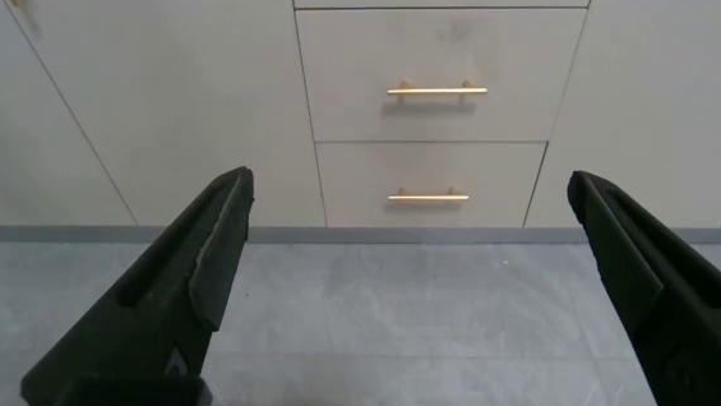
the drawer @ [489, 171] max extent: 38.2 cm
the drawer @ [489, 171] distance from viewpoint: 73.6 cm
